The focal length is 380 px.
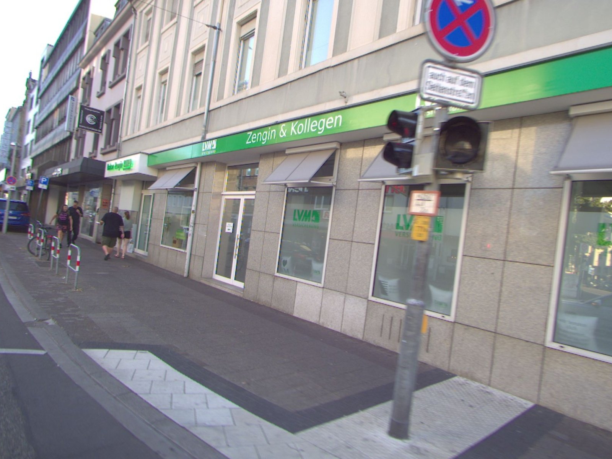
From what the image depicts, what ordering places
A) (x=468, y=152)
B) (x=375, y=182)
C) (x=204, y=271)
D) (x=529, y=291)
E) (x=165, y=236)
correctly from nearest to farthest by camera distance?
1. (x=468, y=152)
2. (x=529, y=291)
3. (x=375, y=182)
4. (x=204, y=271)
5. (x=165, y=236)

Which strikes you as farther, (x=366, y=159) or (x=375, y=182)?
(x=366, y=159)

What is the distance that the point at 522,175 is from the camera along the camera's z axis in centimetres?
457

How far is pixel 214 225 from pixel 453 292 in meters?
7.14

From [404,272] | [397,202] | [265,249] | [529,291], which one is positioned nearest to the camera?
[529,291]

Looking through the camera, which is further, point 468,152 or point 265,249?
point 265,249

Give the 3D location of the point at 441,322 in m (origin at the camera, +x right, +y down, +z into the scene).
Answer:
(1.85, 1.22, 5.08)

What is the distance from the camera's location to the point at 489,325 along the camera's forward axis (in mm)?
4659

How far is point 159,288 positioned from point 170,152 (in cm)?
485

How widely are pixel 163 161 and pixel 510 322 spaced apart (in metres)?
11.0

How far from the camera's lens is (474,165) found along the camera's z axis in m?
2.89

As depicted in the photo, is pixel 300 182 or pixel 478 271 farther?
pixel 300 182

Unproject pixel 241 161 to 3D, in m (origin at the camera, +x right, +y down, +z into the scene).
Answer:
(-1.70, -1.70, 10.01)

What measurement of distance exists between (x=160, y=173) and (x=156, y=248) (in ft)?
8.50

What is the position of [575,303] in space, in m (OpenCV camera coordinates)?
(2.94, 0.77, 4.05)

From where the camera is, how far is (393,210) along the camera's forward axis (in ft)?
20.6

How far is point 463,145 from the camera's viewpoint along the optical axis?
293 centimetres

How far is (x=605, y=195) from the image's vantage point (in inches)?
281

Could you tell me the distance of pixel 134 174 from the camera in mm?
13748

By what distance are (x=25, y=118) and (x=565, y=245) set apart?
69.5 metres

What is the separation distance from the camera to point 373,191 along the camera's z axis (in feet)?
20.5

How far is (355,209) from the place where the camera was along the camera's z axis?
6528mm

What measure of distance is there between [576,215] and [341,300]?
11.9ft
